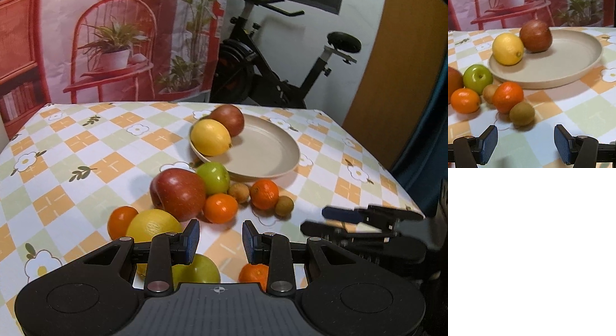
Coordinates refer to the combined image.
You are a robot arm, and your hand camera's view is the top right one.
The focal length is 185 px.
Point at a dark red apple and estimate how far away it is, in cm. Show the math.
Position in the image: (536, 36)
Endpoints: (528, 21), (544, 51)
Size in pixels = sqrt((544 - 528)^2 + (51 - 21)^2) = 34 px
Real size: about 6.3 cm
Depth = focal length * real size / size in pixels = 185 * 6.3 / 34 = 34.3 cm
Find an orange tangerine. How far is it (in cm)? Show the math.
Position in the image: (465, 100)
Endpoints: (465, 88), (465, 114)
Size in pixels = 114 - 88 = 26 px
Real size: about 3.5 cm
Depth = focal length * real size / size in pixels = 185 * 3.5 / 26 = 24.9 cm
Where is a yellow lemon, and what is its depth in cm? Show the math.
Position in the image: (507, 49)
Endpoints: (507, 32), (508, 66)
Size in pixels = sqrt((508 - 507)^2 + (66 - 32)^2) = 34 px
Real size: about 5.9 cm
Depth = focal length * real size / size in pixels = 185 * 5.9 / 34 = 32.1 cm
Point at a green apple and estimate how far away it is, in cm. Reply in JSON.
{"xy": [478, 78], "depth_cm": 25.5}
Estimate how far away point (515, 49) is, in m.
0.299
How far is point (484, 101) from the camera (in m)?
0.262
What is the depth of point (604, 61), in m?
0.290
